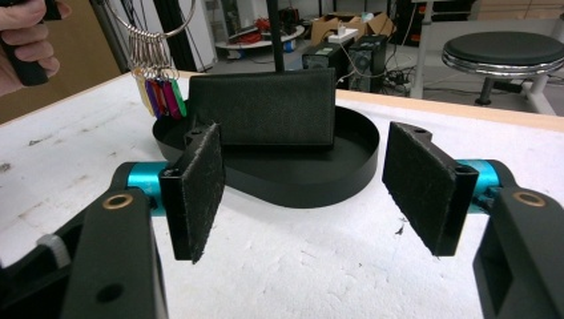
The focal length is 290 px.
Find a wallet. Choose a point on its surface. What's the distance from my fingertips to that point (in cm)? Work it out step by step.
Where the fingertips would meet: at (304, 176), depth ≈ 11.2 cm
Wallet: at (270, 108), depth ≈ 33.9 cm
Forward = object depth - fingertip depth = 33.9 - 11.2 = 22.7 cm
Right of the fingertips ≈ -2.2 cm
Down from the fingertips ≈ -6.6 cm
Total distance = √(forward² + right² + down²) = √(22.7² + (-2.2)² + (-6.6)²) = 23.7 cm
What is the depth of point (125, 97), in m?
0.570
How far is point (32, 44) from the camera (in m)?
0.289
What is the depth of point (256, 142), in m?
0.341
